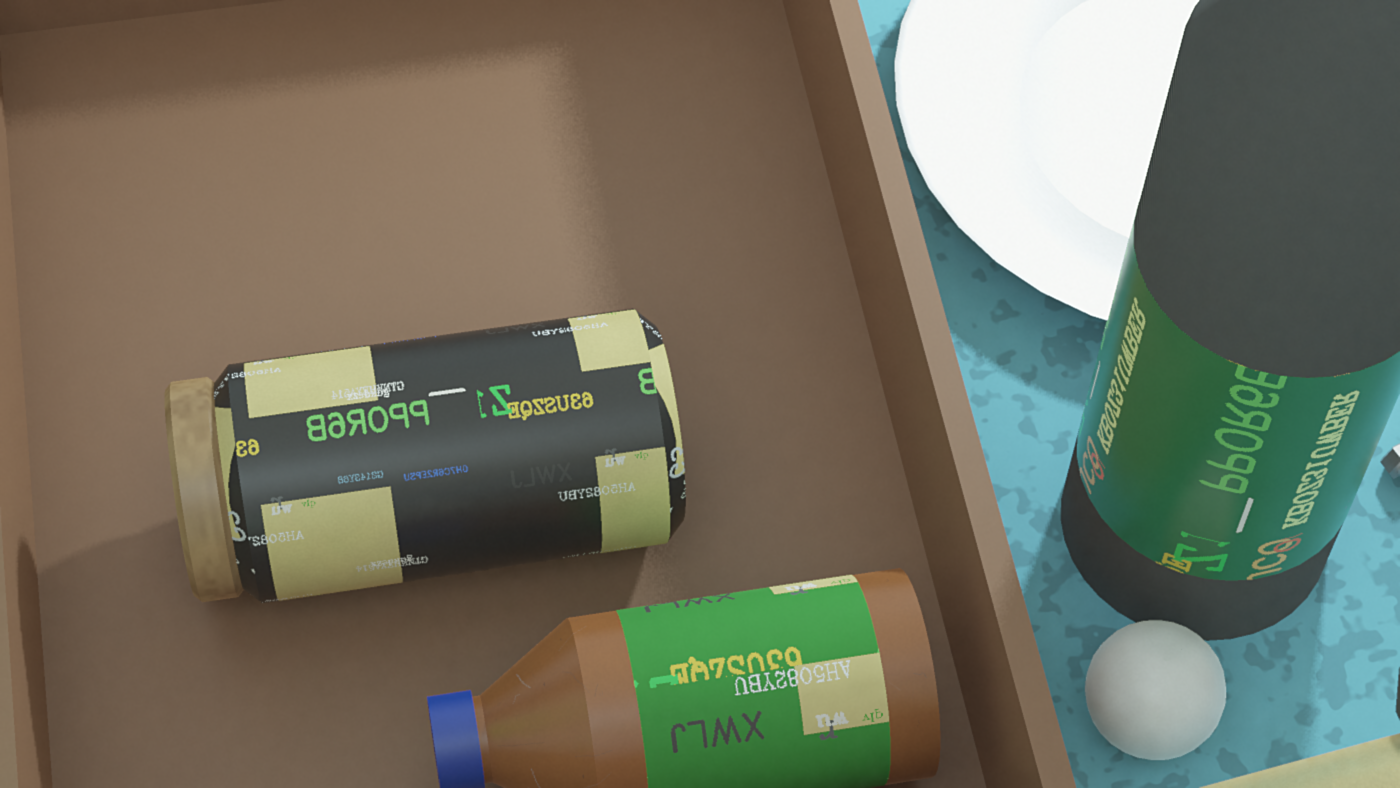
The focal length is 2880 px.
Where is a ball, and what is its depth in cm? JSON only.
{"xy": [1155, 690], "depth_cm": 86.3}
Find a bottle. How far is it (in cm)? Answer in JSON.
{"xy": [711, 696], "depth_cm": 83.1}
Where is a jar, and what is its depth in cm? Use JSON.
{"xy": [426, 457], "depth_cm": 86.3}
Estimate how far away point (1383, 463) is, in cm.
94.8
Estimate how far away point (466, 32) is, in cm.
104.0
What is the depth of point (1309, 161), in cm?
71.9
